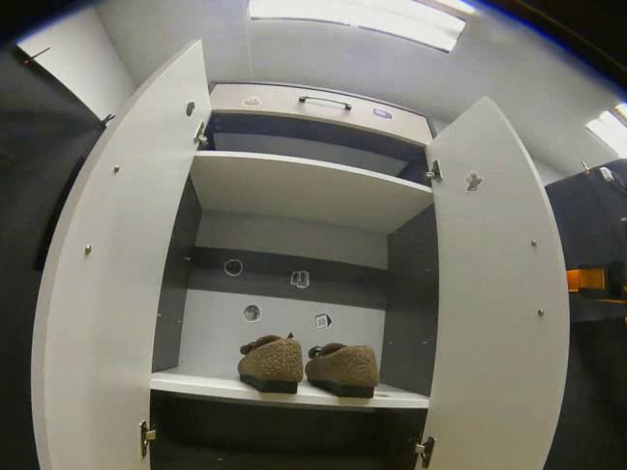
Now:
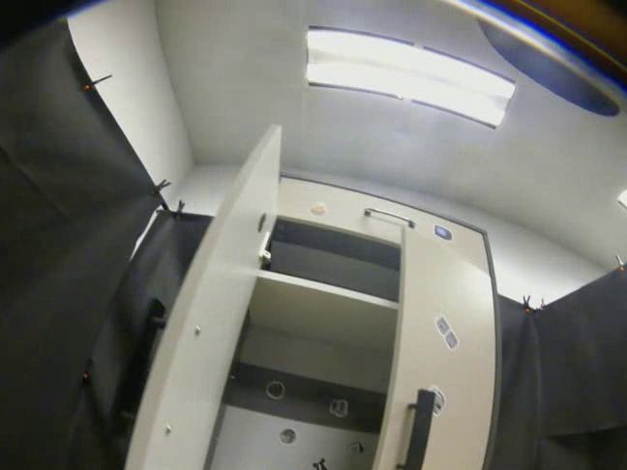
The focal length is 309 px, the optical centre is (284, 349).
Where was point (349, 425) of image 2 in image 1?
[314, 297]
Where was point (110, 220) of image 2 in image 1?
[59, 157]
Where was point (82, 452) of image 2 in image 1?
hidden
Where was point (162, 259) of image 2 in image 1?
hidden
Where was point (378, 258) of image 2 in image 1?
[320, 137]
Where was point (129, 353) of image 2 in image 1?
hidden
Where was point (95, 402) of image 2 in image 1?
hidden
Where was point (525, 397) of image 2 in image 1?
hidden
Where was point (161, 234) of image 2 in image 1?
hidden
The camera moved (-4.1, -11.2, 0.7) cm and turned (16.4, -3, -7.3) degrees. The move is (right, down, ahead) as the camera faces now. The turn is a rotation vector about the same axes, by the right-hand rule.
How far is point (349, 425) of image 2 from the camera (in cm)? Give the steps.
In image 1: (314, 297)
Lens distortion: too large to triangulate
Estimated depth ~ 60.1 cm
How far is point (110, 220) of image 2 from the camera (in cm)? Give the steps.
In image 1: (59, 157)
Lens distortion: too large to triangulate
Estimated depth ~ 83.0 cm
